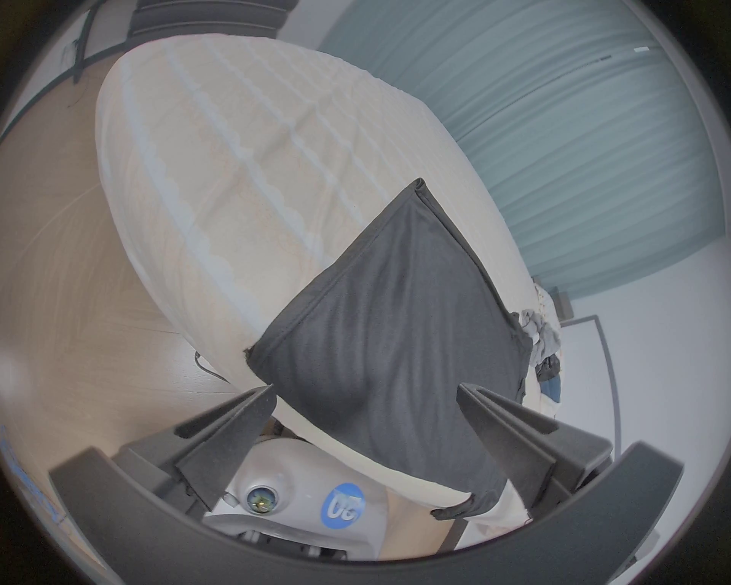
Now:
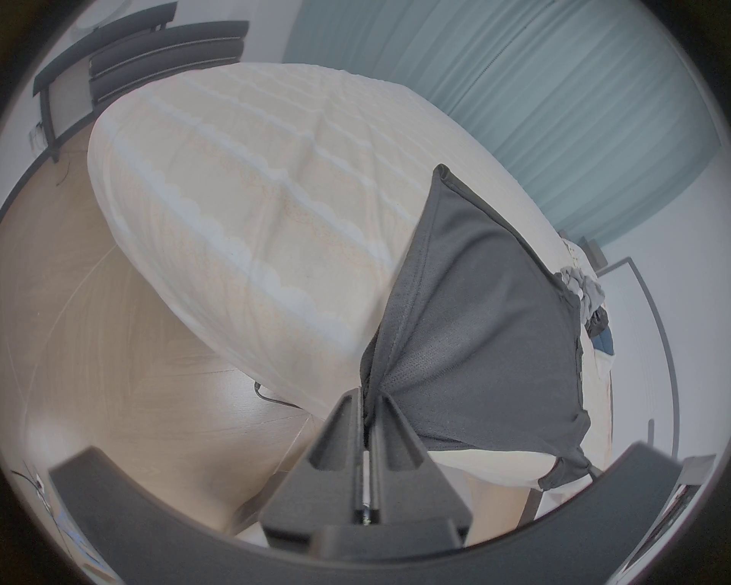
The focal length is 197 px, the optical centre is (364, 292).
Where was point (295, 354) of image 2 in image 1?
[207, 318]
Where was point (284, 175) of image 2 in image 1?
[250, 155]
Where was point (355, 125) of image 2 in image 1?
[345, 124]
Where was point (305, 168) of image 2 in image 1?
[273, 152]
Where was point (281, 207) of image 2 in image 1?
[234, 183]
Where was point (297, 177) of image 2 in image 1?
[261, 160]
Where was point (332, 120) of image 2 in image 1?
[324, 113]
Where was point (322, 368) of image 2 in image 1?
[227, 337]
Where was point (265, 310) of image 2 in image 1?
[191, 271]
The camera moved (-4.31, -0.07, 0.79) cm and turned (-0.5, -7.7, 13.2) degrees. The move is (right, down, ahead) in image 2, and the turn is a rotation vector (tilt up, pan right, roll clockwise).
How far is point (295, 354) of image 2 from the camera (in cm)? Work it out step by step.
In image 1: (207, 318)
Lens distortion: too large to triangulate
Depth by eye ≈ 12.5 cm
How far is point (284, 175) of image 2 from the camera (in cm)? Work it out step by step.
In image 1: (250, 155)
Lens distortion: too large to triangulate
Depth by eye ≈ 15.3 cm
